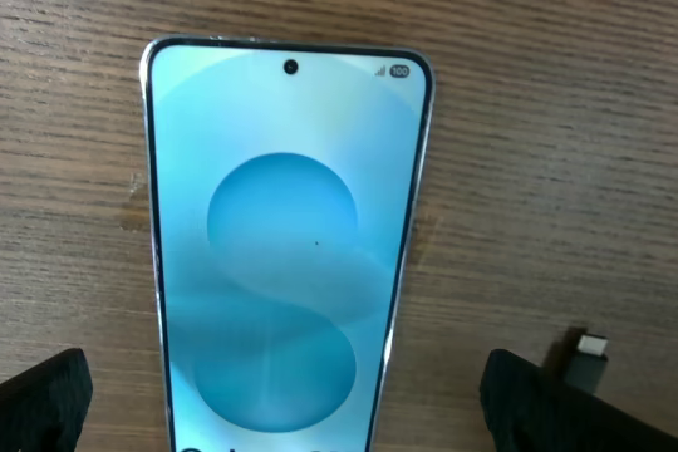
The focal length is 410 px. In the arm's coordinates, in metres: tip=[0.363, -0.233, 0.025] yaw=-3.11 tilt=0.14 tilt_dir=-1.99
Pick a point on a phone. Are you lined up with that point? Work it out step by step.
Phone: at (289, 239)
Going straight down, the gripper lands at: (282, 307)
Offset right in the image ≈ 0.003 m
Offset up in the image ≈ 0.022 m
Image right, in the arm's axes = (cos(yaw), sin(yaw)) = (cos(-3.11), sin(-3.11)) = (-1.000, -0.032)
Image up, in the arm's axes = (-sin(yaw), cos(yaw)) = (0.032, -1.000)
Move = offset right × image right + offset up × image up = 0.003 × (-1.000, -0.032) + 0.022 × (0.032, -1.000) = (-0.002, -0.022) m
New position = tip + move = (0.363, -0.233) + (-0.002, -0.022) = (0.361, -0.255) m
Distance to move = √((-0.002)² + (-0.022)²) = 0.022 m
Lined up (within 0.02 m)? 0.022 ≥ 0.02, so no
